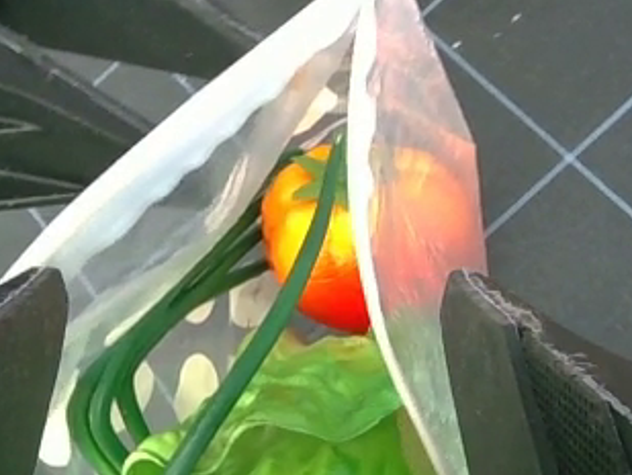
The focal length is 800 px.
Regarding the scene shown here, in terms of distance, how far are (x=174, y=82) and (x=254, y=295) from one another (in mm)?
128

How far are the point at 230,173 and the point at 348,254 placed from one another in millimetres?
141

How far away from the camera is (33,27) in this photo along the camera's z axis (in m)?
0.191

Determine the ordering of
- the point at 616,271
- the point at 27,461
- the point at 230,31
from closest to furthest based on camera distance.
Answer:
the point at 27,461, the point at 230,31, the point at 616,271

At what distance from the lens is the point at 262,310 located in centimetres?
38.3

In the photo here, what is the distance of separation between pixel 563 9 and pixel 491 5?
0.034 metres

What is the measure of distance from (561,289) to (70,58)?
28.8 cm

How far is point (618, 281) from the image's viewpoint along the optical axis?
0.356 m

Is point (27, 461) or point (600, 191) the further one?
point (600, 191)

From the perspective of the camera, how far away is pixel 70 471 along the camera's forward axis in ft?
1.275

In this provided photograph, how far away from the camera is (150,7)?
0.565 feet

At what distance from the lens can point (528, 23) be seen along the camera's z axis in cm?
39.2

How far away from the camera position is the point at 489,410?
0.120m

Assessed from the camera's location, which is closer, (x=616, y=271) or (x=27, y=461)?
(x=27, y=461)

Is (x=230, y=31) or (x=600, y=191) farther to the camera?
(x=600, y=191)

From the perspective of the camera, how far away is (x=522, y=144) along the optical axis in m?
0.379

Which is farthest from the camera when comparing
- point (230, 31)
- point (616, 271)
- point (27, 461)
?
point (616, 271)

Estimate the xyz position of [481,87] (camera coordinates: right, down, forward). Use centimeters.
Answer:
(8.0, -7.3, 39.0)

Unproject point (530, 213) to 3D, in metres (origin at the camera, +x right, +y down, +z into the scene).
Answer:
(0.097, -0.011, 0.371)

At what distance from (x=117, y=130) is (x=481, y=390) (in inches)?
3.19

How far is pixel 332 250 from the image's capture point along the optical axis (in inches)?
11.88

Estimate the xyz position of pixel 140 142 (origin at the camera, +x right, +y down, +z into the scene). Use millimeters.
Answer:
(-34, -18, 152)
